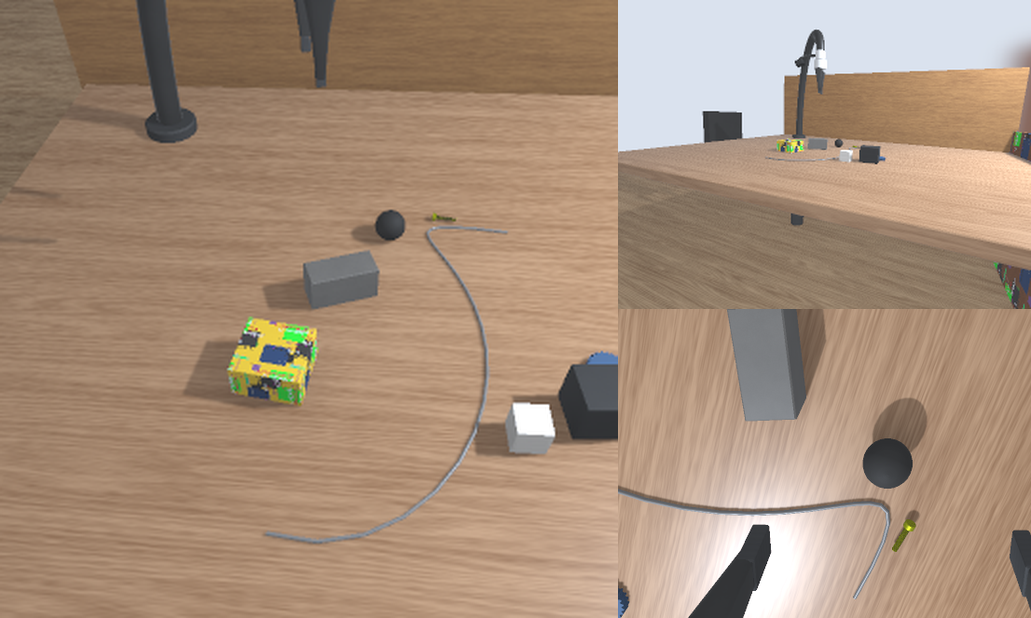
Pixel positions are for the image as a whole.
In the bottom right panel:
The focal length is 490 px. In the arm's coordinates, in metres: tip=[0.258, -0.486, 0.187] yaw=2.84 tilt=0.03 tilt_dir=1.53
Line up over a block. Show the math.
Block: pixel (768, 356)
Where the gripper would land: (892, 337)
Gap right in the image ≈ -0.091 m
Gap up in the image ≈ -0.004 m
Image right, in the arm's axes = (cos(yaw), sin(yaw)) = (cos(2.84), sin(2.84)) = (-0.955, 0.297)
Image up, in the arm's axes = (-sin(yaw), cos(yaw)) = (-0.297, -0.955)
Move = gap right × image right + gap up × image up = -0.091 × (-0.955, 0.297) + (-0.004) × (-0.297, -0.955) = (0.088, -0.023) m
New position = tip + move = (0.258, -0.486) + (0.088, -0.023) = (0.346, -0.509) m
Distance to move = √(0.088² + (-0.023)²) = 0.091 m
Lined up to begin with (within 0.02 m)? 0.091 ≥ 0.02, so no
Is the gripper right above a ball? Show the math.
Ball: pixel (888, 463)
Where the gripper would land: (892, 337)
Gap right in the image ≈ -0.002 m
Gap up in the image ≈ -0.095 m
Image right, in the arm's axes = (cos(yaw), sin(yaw)) = (cos(2.84), sin(2.84)) = (-0.955, 0.297)
Image up, in the arm's axes = (-sin(yaw), cos(yaw)) = (-0.297, -0.955)
Move = gap right × image right + gap up × image up = -0.002 × (-0.955, 0.297) + (-0.095) × (-0.297, -0.955) = (0.030, 0.090) m
New position = tip + move = (0.258, -0.486) + (0.030, 0.090) = (0.288, -0.396) m
Distance to move = √(0.030² + 0.090²) = 0.095 m
Lined up (within 0.02 m)? 0.095 ≥ 0.02, so no
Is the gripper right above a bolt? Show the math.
Bolt: pixel (908, 528)
Where the gripper would land: (892, 337)
Gap right in the image ≈ 0.018 m
Gap up in the image ≈ -0.179 m
Image right, in the arm's axes = (cos(yaw), sin(yaw)) = (cos(2.84), sin(2.84)) = (-0.955, 0.297)
Image up, in the arm's axes = (-sin(yaw), cos(yaw)) = (-0.297, -0.955)
Move = gap right × image right + gap up × image up = 0.018 × (-0.955, 0.297) + (-0.179) × (-0.297, -0.955) = (0.036, 0.176) m
New position = tip + move = (0.258, -0.486) + (0.036, 0.176) = (0.294, -0.310) m
Distance to move = √(0.036² + 0.176²) = 0.180 m
Lined up (within 0.02 m)? 0.180 ≥ 0.02, so no
